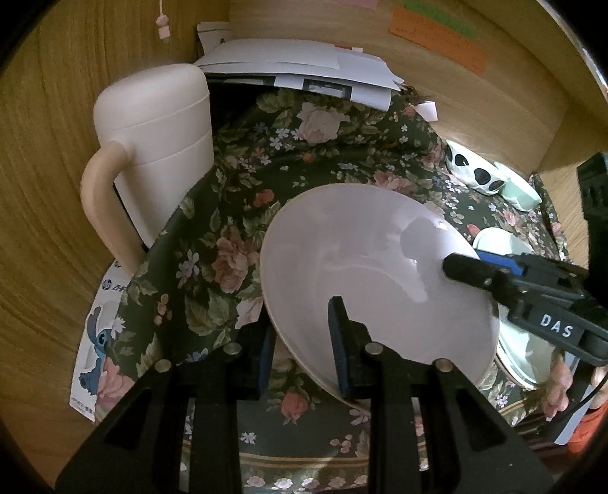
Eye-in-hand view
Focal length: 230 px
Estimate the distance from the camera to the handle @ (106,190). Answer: 3.2 inches
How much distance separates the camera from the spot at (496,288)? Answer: 4.1 inches
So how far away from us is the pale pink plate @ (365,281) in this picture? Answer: 6.4 inches
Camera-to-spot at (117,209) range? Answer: 3.7 inches
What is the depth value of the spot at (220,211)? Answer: 6.8 inches
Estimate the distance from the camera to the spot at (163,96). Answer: 3.5 inches
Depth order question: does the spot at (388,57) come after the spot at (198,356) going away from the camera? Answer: yes
